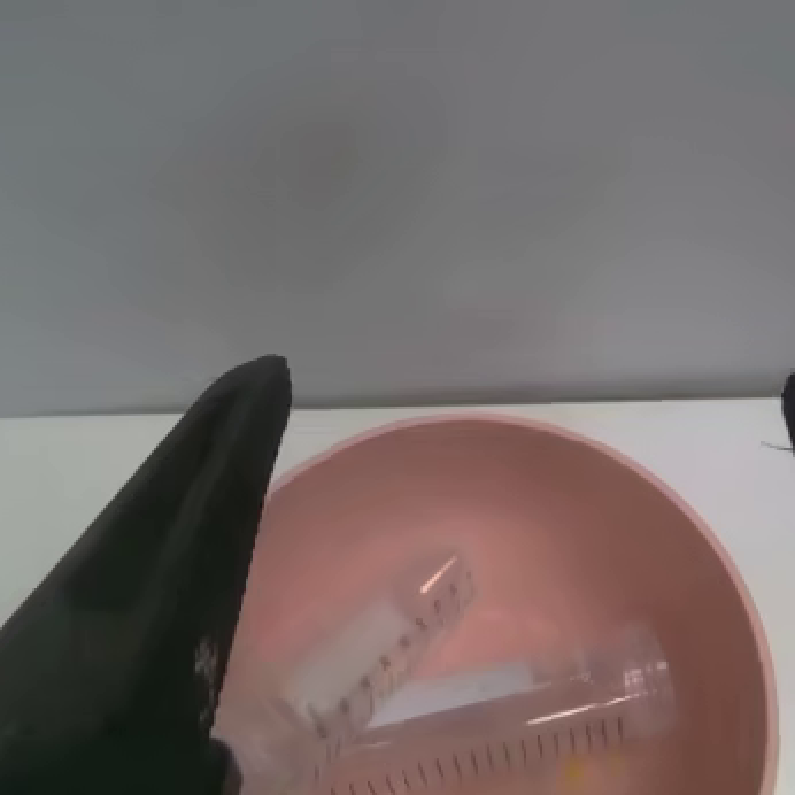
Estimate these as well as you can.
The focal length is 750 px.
<question>If the fingers spread to 1.6 cm, is the emptied test tube at (481, 724) too wide for them?
Options: Yes | No</question>
<answer>Yes</answer>
<question>From the emptied test tube at (481, 724), in which camera directions and by how much does the pink bowl at (593, 550) lie? Left/right, up/down, forward/back please.
Options: 4 cm right, 6 cm down and 0 cm forward | 4 cm left, 6 cm up and 0 cm forward | 4 cm right, 6 cm up and 0 cm forward | 4 cm left, 6 cm down and 0 cm forward</question>
<answer>4 cm right, 6 cm up and 0 cm forward</answer>
